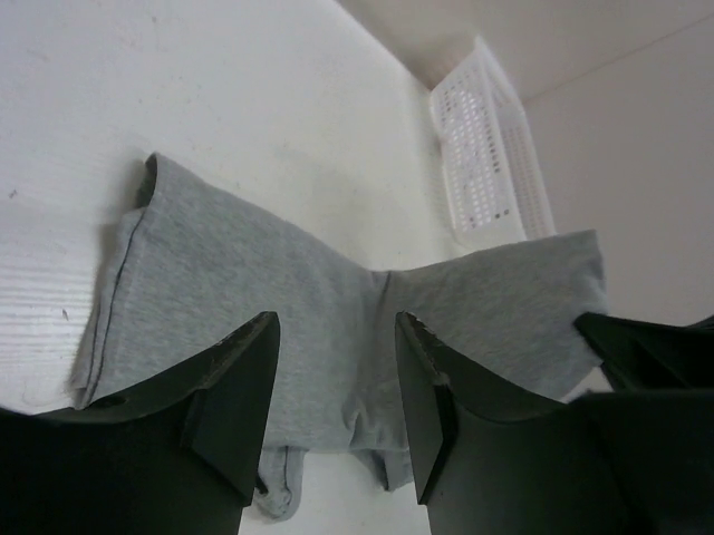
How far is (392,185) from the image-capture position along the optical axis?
0.537m

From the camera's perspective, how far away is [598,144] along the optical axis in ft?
2.476

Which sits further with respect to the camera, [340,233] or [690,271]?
[690,271]

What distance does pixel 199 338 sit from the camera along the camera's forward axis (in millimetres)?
276

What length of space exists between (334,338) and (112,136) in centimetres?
22.4

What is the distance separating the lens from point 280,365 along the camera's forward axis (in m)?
0.324

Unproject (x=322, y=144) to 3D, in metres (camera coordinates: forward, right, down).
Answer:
(0.441, -0.026, -0.132)

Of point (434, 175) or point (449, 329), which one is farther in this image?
point (434, 175)

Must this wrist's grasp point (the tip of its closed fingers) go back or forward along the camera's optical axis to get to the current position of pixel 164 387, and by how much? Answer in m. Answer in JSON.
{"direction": "back", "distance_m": 0.066}

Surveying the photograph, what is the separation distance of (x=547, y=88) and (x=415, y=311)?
65.0 cm

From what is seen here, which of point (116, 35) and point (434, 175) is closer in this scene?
point (116, 35)

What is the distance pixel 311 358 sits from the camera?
353 mm

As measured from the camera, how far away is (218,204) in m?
0.296

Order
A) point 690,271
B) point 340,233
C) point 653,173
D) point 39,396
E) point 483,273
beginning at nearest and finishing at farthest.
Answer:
1. point 39,396
2. point 483,273
3. point 340,233
4. point 690,271
5. point 653,173

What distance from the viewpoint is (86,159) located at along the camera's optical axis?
24.7cm

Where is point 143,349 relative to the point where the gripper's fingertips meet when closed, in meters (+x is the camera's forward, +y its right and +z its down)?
(0.097, -0.112, 0.027)

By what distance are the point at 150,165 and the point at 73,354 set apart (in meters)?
0.124

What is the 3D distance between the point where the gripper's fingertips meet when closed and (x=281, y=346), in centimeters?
19.0

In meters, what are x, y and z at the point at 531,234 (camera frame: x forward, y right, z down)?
(0.789, 0.333, -0.071)

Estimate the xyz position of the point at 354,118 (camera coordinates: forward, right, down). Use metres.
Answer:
(0.506, 0.006, -0.181)

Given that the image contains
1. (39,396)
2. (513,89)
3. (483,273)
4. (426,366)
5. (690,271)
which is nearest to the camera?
(426,366)

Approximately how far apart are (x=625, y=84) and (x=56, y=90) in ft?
2.744

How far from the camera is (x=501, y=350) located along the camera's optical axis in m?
0.326

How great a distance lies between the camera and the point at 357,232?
0.452 metres

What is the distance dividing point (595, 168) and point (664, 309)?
26.1 centimetres

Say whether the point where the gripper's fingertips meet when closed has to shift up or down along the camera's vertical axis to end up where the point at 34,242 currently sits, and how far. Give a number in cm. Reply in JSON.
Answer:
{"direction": "up", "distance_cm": 3.2}

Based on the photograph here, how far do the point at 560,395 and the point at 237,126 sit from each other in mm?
319
